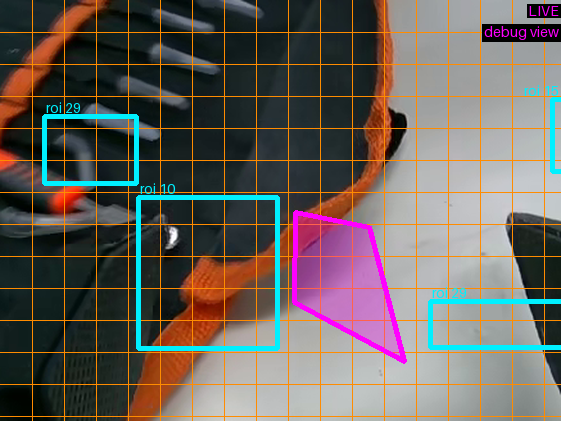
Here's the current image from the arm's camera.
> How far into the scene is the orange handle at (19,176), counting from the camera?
About 142 millimeters
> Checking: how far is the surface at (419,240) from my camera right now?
About 122 millimeters
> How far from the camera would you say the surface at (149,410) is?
About 107 millimeters
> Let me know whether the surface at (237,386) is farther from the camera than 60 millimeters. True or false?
True
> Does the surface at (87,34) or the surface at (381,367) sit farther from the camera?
The surface at (87,34)
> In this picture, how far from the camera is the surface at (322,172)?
About 125 millimeters
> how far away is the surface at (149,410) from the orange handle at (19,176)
About 77 millimeters
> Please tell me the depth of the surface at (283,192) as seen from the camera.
About 126 millimeters
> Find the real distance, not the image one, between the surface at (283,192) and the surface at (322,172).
About 11 millimeters
